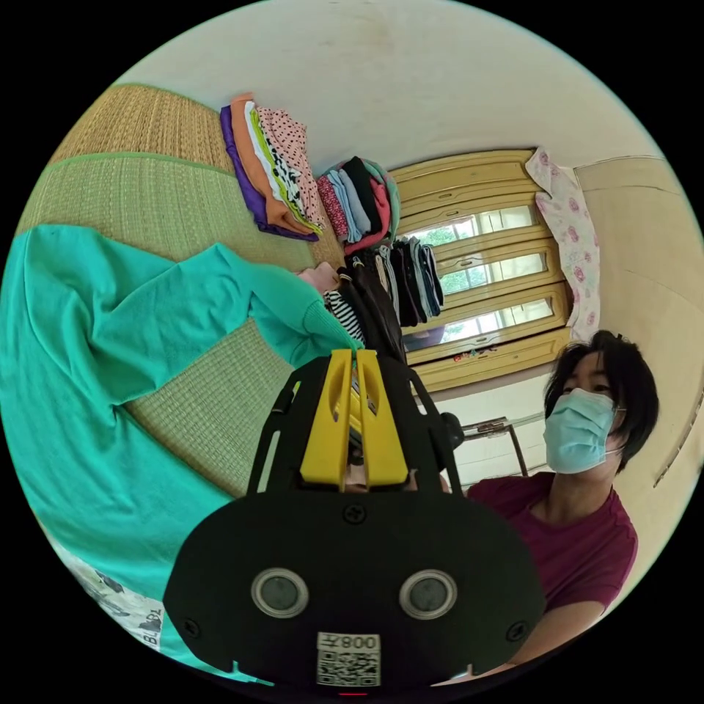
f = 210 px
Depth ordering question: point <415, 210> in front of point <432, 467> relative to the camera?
Nope.
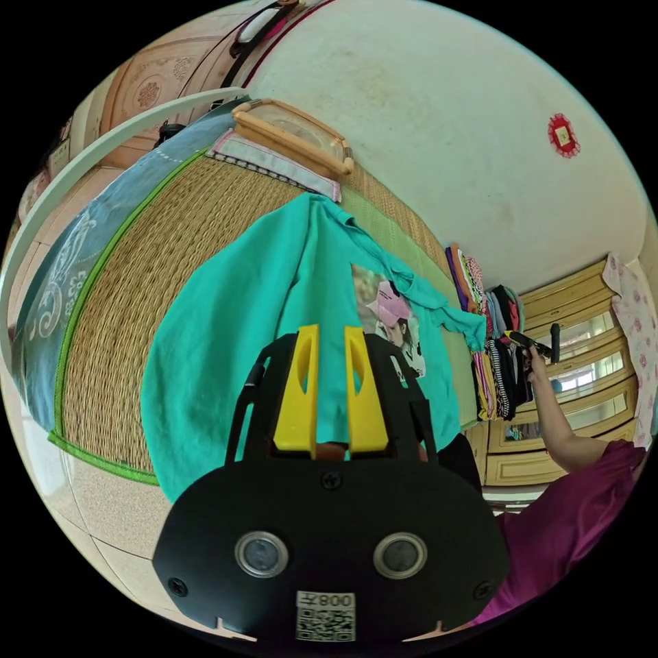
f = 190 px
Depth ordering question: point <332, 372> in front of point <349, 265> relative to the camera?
Yep.
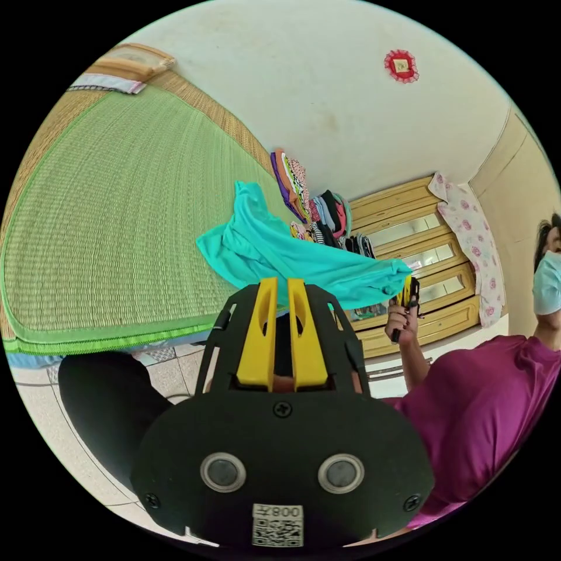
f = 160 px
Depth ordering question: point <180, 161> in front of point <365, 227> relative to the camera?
Yep.
